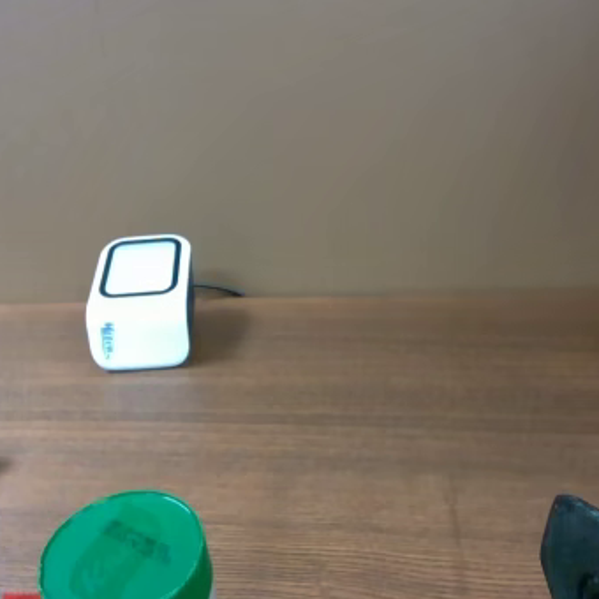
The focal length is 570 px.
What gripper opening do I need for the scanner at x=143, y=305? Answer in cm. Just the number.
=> 9.4
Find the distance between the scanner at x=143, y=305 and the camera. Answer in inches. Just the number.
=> 19.6
